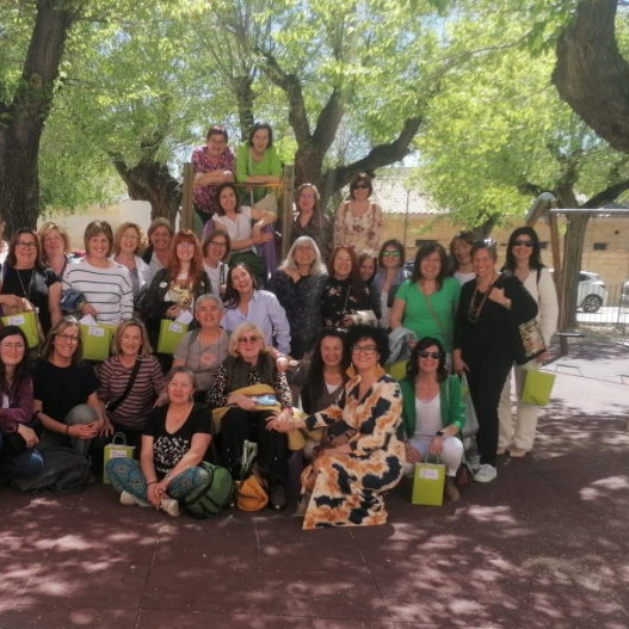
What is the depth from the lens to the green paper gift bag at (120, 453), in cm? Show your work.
Opposite edges: (134, 445), (102, 481)
True span across the view ≈ 33.1 cm
Span in pixels = sqrt((134 - 102)^2 + (481 - 445)^2) = 48 px
Focal length ≈ 730 px
Distance = focal length * true span / span in pixels = 730 * 33.1 / 48 = 503.4 cm
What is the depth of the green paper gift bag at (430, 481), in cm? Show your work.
Opposite edges: (428, 462), (428, 505)
True span across the view ≈ 29.8 cm
Span in pixels = 505 - 462 = 43 px
Distance = focal length * true span / span in pixels = 730 * 29.8 / 43 = 505.9 cm
